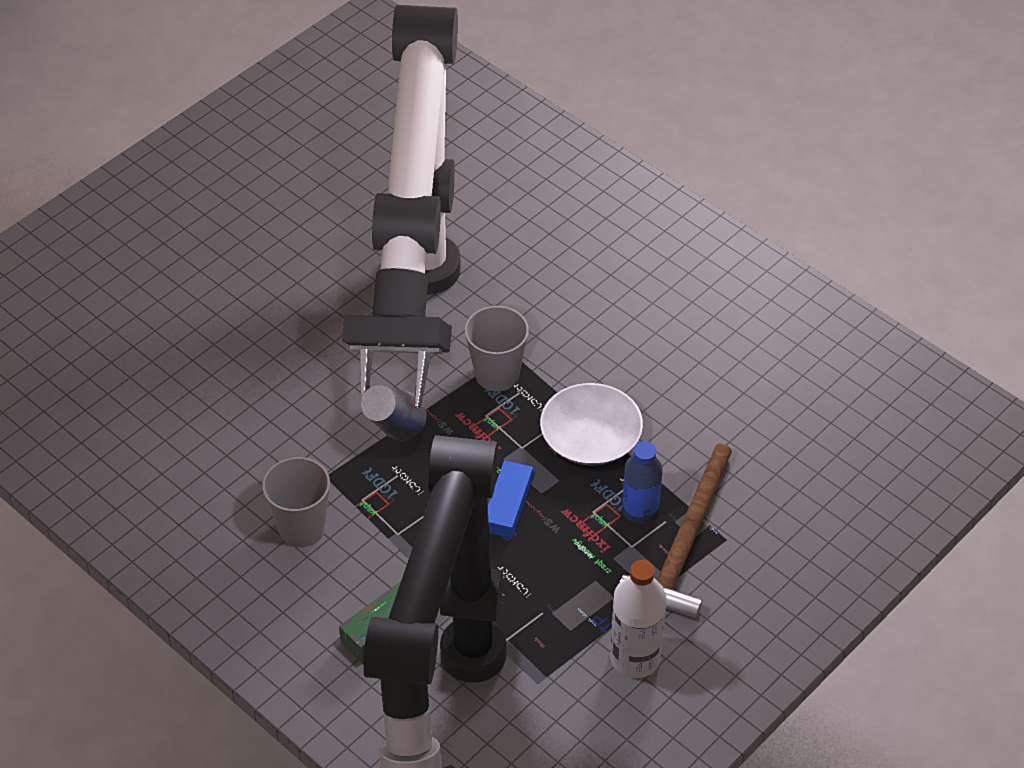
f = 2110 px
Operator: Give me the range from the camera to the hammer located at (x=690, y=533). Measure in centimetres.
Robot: 288 centimeters
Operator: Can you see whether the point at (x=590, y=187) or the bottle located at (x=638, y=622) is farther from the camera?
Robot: The point at (x=590, y=187)
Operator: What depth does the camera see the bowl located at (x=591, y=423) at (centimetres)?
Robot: 302 centimeters
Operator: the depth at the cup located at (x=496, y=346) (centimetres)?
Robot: 309 centimeters
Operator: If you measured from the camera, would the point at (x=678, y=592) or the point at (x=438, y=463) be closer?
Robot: The point at (x=438, y=463)
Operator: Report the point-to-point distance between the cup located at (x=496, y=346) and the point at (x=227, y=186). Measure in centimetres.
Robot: 56 centimeters
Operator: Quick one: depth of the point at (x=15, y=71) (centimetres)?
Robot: 462 centimeters
